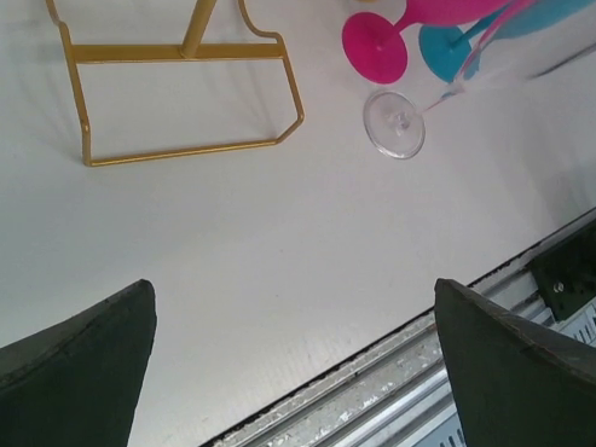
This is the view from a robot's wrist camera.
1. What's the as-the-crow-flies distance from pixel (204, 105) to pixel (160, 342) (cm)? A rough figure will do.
18 cm
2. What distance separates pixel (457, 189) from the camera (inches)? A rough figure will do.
18 in
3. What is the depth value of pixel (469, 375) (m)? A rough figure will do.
0.12 m
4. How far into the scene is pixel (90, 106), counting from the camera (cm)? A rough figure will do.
33 cm
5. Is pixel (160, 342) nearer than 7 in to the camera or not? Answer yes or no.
No
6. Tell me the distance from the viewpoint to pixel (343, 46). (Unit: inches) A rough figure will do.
17 in
